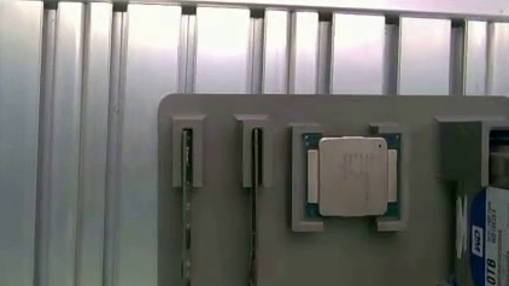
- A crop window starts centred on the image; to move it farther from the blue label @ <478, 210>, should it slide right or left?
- Left.
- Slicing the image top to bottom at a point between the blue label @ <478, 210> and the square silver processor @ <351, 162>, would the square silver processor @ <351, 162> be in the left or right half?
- Left.
